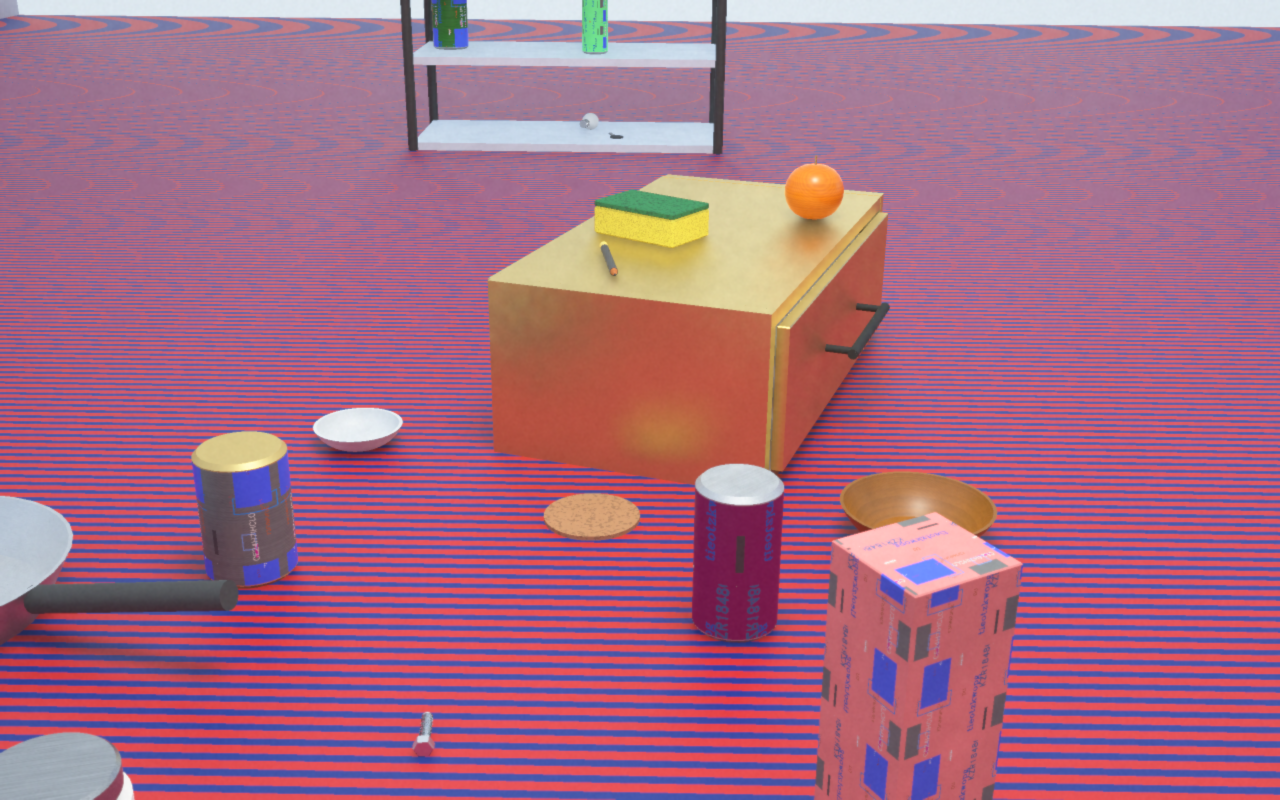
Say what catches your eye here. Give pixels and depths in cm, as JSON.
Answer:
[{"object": "bowl", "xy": [358, 428], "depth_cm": 136.8}, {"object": "sponge", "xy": [652, 218], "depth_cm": 137.9}]

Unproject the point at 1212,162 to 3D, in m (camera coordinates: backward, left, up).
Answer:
(-2.693, -1.161, 0.481)

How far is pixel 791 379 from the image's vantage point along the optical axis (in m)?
1.230

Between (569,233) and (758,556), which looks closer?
(758,556)

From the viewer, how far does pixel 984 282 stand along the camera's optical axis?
1892 mm

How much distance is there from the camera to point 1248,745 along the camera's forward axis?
89.0 cm

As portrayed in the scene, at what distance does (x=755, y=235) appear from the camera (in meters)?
1.429

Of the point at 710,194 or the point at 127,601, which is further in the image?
the point at 710,194

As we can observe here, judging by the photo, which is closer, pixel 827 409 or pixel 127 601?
pixel 127 601

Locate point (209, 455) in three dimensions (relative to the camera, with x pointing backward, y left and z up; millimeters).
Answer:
(-1049, 340, -44)

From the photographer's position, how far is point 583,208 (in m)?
2.286

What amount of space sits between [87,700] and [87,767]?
0.324 meters

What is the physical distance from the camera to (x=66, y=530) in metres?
1.070

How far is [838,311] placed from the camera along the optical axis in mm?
1396

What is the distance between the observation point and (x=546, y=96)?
3.409 m

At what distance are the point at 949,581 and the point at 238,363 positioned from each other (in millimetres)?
1082

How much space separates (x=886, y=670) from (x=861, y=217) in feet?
2.882

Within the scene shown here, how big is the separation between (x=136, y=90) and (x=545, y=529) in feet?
8.995
